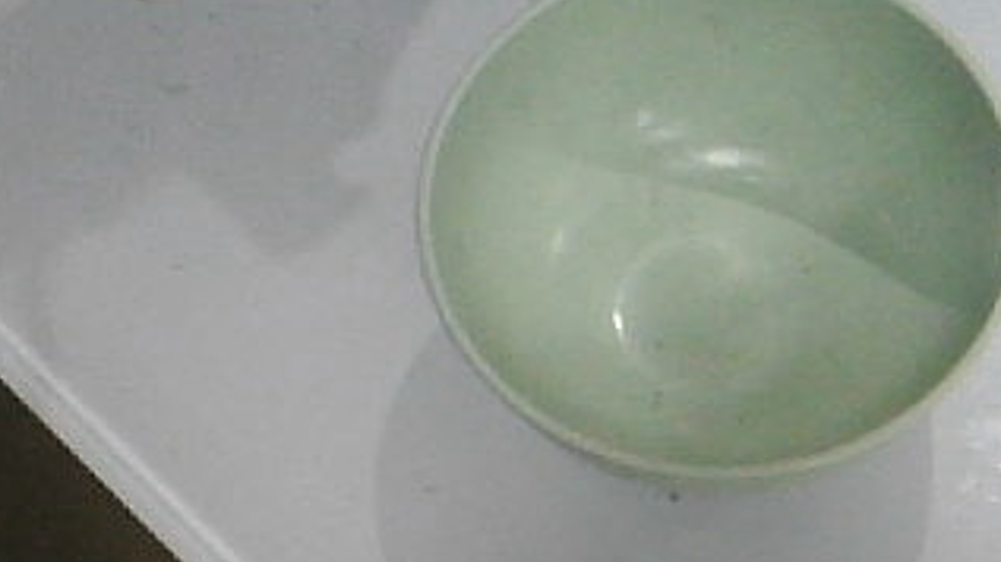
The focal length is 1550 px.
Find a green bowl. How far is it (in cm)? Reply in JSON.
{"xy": [721, 184], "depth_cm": 41.3}
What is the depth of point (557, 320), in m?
0.39
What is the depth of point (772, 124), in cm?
39.8
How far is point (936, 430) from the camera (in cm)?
39.1
